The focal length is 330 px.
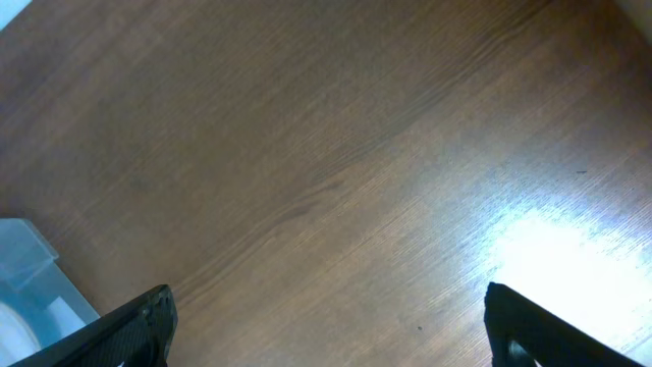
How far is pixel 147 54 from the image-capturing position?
1.339ft

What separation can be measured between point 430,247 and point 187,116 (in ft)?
1.108

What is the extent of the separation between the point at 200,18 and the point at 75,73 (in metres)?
0.174

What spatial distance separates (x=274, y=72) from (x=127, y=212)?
10.07 inches

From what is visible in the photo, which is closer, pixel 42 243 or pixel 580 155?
pixel 580 155

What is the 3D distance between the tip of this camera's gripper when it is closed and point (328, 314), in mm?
340

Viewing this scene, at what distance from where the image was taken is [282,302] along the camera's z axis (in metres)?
0.412

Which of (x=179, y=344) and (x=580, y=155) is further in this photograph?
(x=179, y=344)

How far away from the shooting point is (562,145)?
38.7 cm

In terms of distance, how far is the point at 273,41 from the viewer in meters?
0.399

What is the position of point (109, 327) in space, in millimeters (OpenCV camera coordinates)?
(-45, 31, 69)

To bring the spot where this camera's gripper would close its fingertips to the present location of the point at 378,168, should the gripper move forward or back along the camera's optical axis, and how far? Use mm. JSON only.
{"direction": "forward", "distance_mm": 304}

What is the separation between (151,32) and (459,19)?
37.5 centimetres

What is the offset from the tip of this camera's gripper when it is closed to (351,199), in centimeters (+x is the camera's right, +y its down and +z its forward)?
(3.5, -1.4, 30.7)

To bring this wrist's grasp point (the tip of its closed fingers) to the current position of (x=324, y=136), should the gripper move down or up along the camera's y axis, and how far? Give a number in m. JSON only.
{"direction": "up", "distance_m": 0.091}

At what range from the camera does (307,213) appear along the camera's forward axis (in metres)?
0.405

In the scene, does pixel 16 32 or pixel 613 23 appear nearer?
pixel 613 23

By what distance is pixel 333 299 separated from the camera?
0.408 m

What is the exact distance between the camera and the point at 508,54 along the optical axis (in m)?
0.386

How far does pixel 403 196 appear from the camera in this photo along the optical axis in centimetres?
39.9

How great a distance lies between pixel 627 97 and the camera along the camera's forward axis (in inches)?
15.00

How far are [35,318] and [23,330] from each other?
3.0 cm

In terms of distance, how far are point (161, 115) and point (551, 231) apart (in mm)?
496

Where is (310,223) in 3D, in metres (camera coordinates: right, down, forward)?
(-0.016, 0.051, 0.406)

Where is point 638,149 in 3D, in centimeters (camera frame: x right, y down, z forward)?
(36.8, -3.9, 38.3)
